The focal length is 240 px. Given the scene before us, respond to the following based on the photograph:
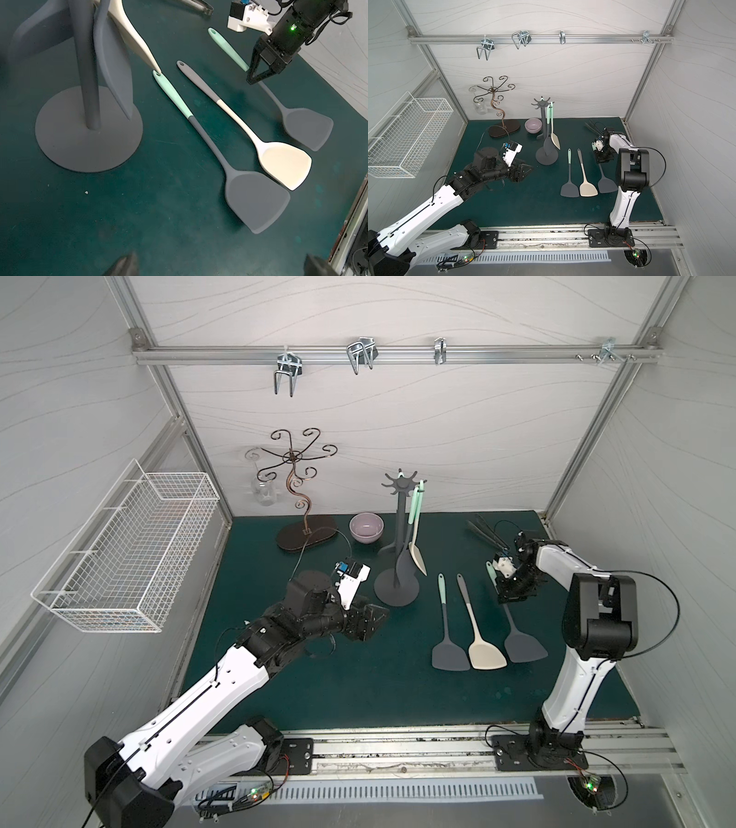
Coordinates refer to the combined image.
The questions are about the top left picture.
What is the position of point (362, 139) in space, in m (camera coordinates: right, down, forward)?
(0.436, 0.003, 0.526)

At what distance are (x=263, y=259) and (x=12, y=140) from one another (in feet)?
1.21

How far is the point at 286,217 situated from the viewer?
1.248 ft

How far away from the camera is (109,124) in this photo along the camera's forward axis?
0.38 meters

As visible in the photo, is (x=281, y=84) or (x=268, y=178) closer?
(x=268, y=178)

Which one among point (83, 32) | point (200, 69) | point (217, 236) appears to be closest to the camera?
point (83, 32)

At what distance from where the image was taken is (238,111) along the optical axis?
1.520 feet

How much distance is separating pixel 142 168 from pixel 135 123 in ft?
0.23

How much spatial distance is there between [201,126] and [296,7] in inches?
9.25

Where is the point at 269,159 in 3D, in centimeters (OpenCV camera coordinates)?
(15.5, 3.6, 41.4)

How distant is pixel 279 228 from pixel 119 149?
0.887 feet

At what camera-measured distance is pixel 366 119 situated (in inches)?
22.29

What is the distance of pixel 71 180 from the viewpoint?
334 mm

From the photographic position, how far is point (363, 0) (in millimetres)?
498

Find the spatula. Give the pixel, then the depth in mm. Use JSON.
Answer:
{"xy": [308, 126], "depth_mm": 462}

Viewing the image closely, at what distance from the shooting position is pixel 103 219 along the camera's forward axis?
0.32 metres

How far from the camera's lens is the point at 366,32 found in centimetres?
51.9

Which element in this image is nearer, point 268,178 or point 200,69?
point 268,178
